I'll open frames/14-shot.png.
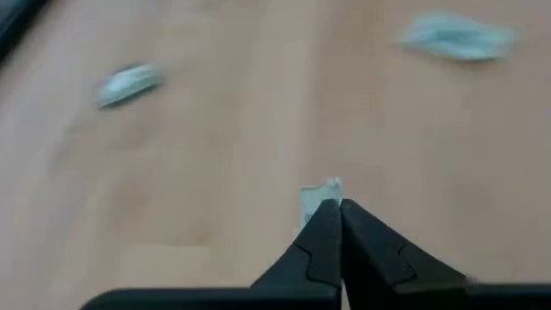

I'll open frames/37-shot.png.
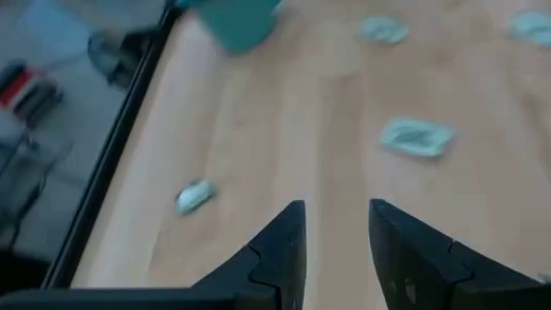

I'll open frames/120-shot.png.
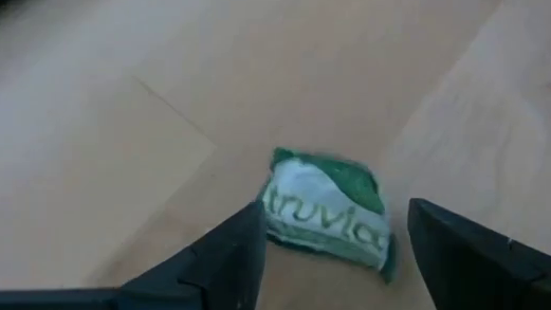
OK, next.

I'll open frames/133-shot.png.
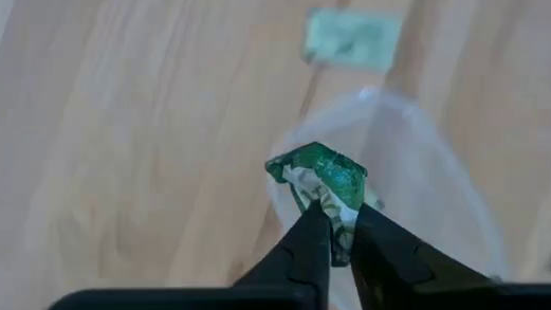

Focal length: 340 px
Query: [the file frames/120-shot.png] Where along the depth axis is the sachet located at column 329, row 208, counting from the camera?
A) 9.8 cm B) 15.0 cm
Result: A)
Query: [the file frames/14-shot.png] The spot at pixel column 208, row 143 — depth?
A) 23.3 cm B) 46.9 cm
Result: A)
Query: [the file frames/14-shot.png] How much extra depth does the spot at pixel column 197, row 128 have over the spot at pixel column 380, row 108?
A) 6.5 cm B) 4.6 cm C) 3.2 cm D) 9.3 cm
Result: C)
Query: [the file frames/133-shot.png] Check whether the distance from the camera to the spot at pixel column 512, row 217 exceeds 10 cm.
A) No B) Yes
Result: B)
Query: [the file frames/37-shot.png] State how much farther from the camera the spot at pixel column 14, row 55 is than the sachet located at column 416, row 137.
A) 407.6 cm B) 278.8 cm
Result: A)
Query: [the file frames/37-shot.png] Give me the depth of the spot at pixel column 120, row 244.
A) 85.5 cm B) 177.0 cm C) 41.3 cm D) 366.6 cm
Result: C)
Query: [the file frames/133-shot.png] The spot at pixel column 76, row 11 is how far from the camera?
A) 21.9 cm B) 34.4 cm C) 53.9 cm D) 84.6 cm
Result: A)
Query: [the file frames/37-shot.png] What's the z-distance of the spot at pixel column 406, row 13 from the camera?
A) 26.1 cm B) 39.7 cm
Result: B)
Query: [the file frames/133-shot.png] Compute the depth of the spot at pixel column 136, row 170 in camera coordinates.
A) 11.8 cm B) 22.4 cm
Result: B)
